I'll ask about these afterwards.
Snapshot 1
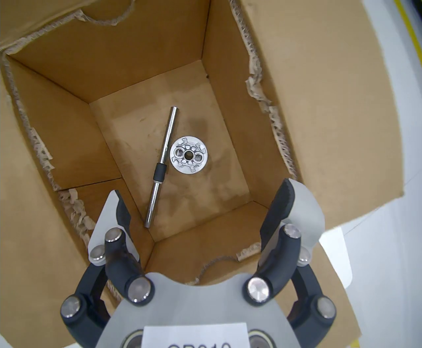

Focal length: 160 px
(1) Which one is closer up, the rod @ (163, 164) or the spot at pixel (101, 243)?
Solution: the spot at pixel (101, 243)
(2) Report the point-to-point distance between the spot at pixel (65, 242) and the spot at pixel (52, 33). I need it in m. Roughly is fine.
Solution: 0.20 m
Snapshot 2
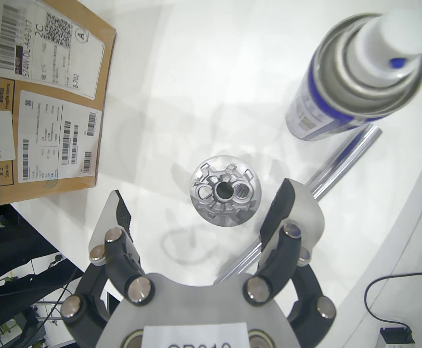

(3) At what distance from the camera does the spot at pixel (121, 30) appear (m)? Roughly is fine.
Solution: 0.21 m
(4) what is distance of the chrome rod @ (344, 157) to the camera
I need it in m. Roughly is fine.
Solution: 0.14 m
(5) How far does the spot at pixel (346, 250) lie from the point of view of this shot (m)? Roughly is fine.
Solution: 0.15 m
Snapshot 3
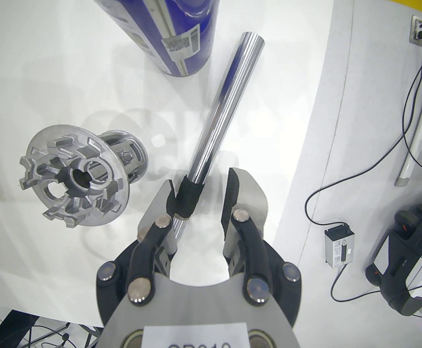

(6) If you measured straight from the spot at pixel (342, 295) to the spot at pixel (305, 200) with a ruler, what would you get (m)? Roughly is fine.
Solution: 0.88 m
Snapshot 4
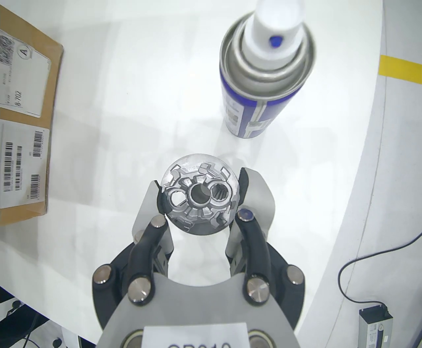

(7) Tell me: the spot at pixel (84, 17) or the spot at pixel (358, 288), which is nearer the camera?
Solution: the spot at pixel (84, 17)
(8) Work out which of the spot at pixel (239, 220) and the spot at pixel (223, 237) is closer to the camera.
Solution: the spot at pixel (239, 220)
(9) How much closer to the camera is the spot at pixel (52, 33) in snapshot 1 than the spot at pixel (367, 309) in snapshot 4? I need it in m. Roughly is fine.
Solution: 0.52 m
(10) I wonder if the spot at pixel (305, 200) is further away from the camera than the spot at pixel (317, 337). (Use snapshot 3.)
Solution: no
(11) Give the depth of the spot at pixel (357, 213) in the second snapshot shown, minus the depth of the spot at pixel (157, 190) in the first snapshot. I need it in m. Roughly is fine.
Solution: -0.15 m
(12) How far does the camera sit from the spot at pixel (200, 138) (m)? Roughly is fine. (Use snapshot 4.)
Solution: 0.18 m
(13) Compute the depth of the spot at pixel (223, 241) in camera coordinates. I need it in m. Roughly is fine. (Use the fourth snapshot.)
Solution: 0.19 m
